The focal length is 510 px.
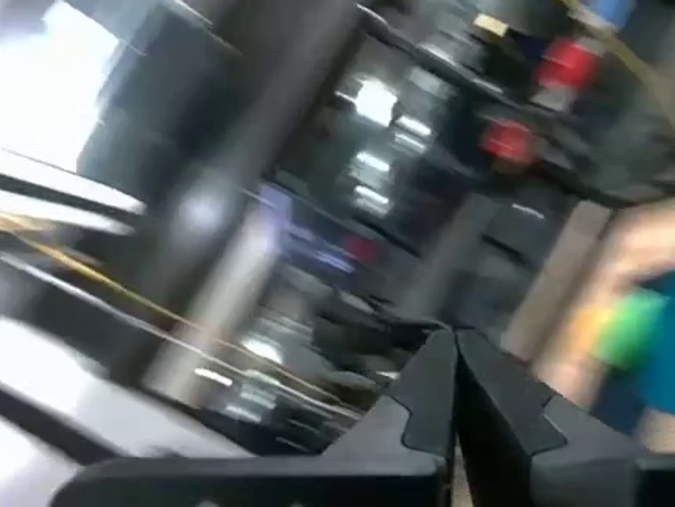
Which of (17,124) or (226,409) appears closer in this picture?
(17,124)

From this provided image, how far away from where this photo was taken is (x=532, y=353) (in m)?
0.746

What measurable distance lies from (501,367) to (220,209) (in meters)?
3.792

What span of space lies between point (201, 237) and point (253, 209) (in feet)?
1.343

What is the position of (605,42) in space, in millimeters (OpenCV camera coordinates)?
(1328, -1050, 2363)

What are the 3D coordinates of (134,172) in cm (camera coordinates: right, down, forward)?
(-137.5, -55.6, 372.2)

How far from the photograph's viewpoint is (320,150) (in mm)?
3768

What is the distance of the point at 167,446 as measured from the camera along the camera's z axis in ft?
11.541

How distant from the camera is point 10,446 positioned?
9.743 ft

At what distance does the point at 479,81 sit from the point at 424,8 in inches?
26.63

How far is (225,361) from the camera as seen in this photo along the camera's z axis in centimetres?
374.4

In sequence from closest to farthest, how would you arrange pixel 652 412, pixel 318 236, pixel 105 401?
1. pixel 652 412
2. pixel 318 236
3. pixel 105 401

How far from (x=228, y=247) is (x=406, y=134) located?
4.997 ft

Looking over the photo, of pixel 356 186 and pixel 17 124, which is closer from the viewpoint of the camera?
pixel 17 124

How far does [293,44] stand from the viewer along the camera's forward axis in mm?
3767

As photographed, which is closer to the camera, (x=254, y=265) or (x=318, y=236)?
(x=318, y=236)

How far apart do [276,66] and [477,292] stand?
2.178m

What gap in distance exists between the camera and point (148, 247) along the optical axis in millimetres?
3752

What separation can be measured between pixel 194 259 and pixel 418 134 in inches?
72.75

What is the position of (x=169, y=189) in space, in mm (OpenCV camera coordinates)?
(-1159, -446, 3753)

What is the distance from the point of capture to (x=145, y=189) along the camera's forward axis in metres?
3.750

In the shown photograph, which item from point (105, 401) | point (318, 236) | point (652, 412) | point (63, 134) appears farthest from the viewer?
point (105, 401)

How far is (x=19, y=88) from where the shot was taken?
2.782m
